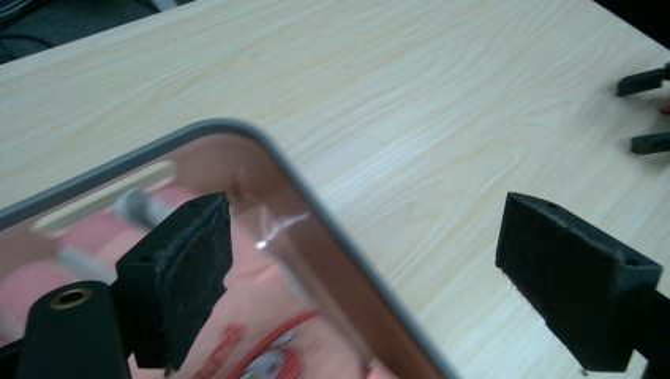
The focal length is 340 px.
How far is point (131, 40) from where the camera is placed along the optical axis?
0.359 meters

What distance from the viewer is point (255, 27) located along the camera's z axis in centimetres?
39.0

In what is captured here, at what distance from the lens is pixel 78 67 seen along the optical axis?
1.101 feet

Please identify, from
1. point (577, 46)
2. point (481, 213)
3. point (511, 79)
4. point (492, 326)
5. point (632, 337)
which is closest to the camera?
point (632, 337)

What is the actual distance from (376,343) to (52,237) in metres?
0.218

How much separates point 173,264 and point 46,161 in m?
0.310

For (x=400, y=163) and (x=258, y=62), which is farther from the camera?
(x=258, y=62)

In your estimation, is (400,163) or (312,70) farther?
(312,70)

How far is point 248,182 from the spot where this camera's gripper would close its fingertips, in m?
0.192

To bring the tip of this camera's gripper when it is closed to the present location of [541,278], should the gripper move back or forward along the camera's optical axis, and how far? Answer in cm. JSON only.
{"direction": "back", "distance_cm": 3.5}

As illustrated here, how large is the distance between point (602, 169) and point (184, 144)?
15.77 inches

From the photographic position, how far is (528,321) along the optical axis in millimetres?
273

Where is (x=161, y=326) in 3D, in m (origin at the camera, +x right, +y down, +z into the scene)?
(-0.032, 0.025, 0.063)

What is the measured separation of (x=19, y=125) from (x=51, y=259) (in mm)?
170

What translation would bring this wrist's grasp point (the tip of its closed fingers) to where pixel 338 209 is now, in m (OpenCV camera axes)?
(-0.006, 0.009, 0.184)

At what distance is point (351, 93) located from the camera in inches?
14.23

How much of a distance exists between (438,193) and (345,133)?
0.106 m

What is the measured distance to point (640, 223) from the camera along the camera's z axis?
329 millimetres

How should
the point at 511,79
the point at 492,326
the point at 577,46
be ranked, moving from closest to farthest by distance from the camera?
the point at 492,326
the point at 511,79
the point at 577,46

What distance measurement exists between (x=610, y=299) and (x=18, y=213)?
0.815ft

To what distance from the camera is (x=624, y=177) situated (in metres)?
0.355

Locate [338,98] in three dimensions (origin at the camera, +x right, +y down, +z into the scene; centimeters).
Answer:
(0.4, -9.5, 35.6)

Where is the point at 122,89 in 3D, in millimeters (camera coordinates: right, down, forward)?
(-206, -97, 329)

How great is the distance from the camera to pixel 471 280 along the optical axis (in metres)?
0.283

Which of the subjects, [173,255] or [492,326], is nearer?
[173,255]

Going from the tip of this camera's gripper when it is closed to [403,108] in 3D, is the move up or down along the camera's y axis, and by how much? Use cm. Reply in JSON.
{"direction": "up", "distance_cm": 9.3}

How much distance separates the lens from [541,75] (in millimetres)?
414
